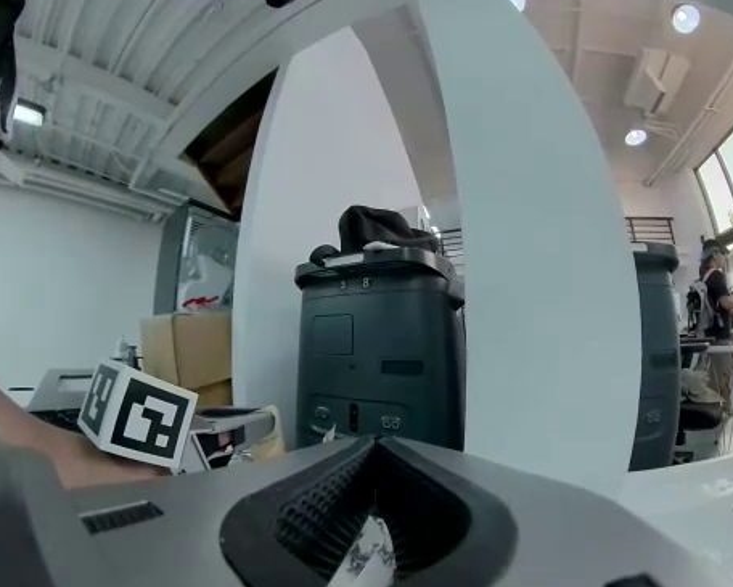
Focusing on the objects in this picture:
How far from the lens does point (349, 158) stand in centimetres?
155.5

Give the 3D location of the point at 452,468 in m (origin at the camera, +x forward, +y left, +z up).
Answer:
(0.068, -0.029, -0.060)

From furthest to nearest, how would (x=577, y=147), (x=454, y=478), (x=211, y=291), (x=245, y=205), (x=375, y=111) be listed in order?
(x=375, y=111) > (x=211, y=291) > (x=245, y=205) > (x=577, y=147) > (x=454, y=478)

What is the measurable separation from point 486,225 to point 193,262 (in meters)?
1.693

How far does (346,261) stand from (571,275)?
1.793 feet

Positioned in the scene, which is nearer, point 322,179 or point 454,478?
point 454,478

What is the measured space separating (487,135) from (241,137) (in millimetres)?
2095

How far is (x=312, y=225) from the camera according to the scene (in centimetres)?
117.7

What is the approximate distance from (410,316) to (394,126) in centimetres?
275.9

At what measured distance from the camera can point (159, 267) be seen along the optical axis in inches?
59.04

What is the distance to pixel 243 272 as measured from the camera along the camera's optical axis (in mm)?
868

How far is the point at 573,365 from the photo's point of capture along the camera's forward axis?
0.672ft

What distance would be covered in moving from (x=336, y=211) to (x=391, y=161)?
1316 mm

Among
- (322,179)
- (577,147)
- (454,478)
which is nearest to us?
(454,478)

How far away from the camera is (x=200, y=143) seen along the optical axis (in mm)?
1756

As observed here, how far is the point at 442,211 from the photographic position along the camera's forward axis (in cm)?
570.0

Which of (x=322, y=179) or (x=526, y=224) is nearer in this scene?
(x=526, y=224)

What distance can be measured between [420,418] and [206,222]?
1738 millimetres

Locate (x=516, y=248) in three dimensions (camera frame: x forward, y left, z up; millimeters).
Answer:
(255, -175, 56)

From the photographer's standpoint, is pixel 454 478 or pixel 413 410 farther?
pixel 413 410

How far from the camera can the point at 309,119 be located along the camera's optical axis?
119.5cm

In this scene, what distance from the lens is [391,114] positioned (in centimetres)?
246.6

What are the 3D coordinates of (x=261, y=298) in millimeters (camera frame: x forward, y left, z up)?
(884, 398, -14)
